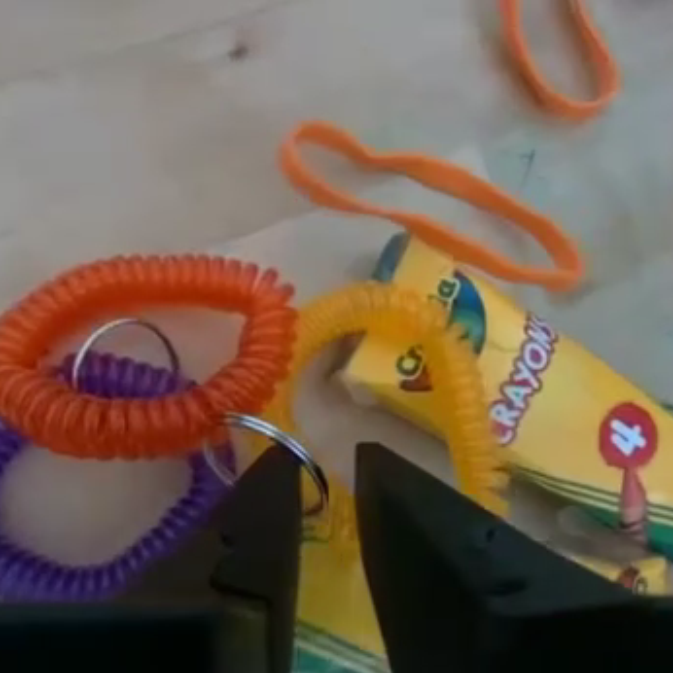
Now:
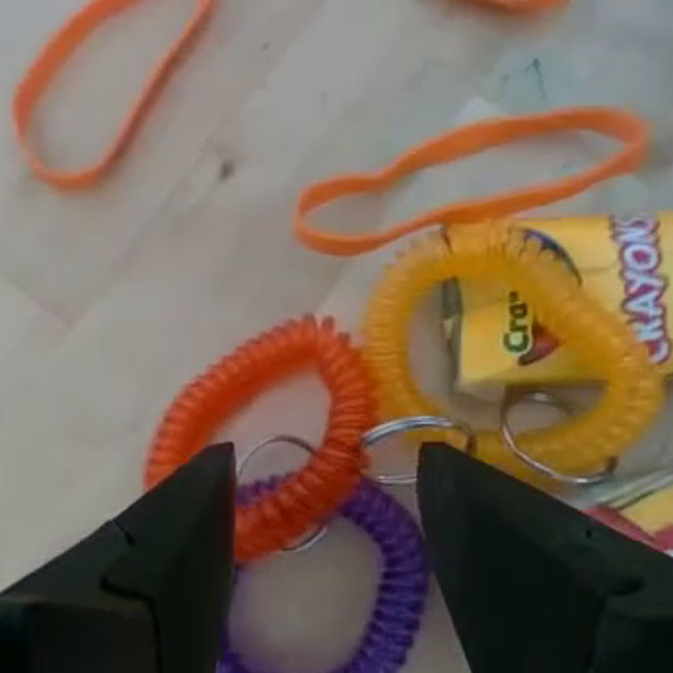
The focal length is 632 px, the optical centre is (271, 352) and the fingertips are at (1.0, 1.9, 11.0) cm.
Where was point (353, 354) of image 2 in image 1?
[285, 314]
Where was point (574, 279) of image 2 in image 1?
[478, 343]
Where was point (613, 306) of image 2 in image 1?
[495, 382]
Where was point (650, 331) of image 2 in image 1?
[507, 418]
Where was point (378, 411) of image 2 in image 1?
[277, 383]
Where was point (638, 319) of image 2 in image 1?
[505, 403]
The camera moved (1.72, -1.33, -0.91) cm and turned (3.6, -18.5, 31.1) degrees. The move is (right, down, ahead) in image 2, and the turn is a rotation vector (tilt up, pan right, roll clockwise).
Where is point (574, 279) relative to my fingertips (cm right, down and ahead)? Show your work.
Same point in image 1: (478, 343)
Lens distortion: small
Corrected for the turn = (478, 343) rotated by (-3.6, 18.5, -31.1) degrees = (696, 199)
Parallax in x = 696 − 574 = 122 px
Pixels from centre = 696 − 271 = 425 px
Depth = (focal length × move right − pixels from centre × move ahead) / parallax = (632 × 1.72 − 425 × (-0.91)) / 122 = (1087.04 − (-386.75)) / 122 = 1473.79 / 122 = 12.1 cm
Right of the camera = (x − centre x) × depth / focal length = (574 − 271) × 12.1 / 632 = 5.8 cm
Down from the camera = (y − centre y) × depth / focal length = (279 − 352) × 12.1 / 632 = -1.4 cm
From the fingertips = (right, down, depth) − fingertips = (5.8, -1.4, 12.1) − (1.0, 1.9, 11.0) = (4.8, -3.3, 1.1) cm
Between the fingers? no
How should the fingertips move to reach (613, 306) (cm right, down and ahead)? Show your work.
Same point in image 1: (495, 382)
Lens distortion: small
Corrected for the turn = (495, 382) rotated by (-3.6, 18.5, -31.1) degrees = (743, 225)
Parallax in x = 743 − 613 = 130 px
Pixels from centre = 743 − 271 = 472 px
Depth = (focal length × move right − pixels from centre × move ahead) / parallax = (632 × 1.72 − 472 × (-0.91)) / 130 = (1087.04 − (-429.52)) / 130 = 1516.56 / 130 = 11.7 cm
Right of the camera = (x − centre x) × depth / focal length = (613 − 271) × 11.7 / 632 = 6.3 cm
Down from the camera = (y − centre y) × depth / focal length = (306 − 352) × 11.7 / 632 = -0.9 cm
From the fingertips = (right, down, depth) − fingertips = (6.3, -0.9, 11.7) − (1.0, 1.9, 11.0) = (5.3, -2.8, 0.7) cm
Between the fingers? no
